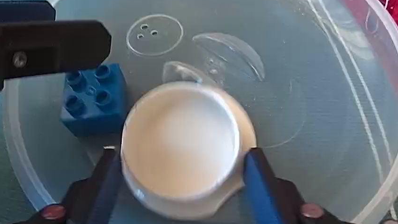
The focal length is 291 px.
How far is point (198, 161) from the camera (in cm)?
11.0
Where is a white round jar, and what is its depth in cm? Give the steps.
Position in the image: (185, 141)
Edges: (162, 216), (208, 84)
Size in pixels = sqrt((208 - 162)**2 + (216 - 84)**2) = 140 px
Actual size ~ 5.8 cm
Depth = focal length * actual size / size in pixels = 291 * 5.8 / 140 = 12.1 cm
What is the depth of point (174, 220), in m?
0.11
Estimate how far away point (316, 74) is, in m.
0.16
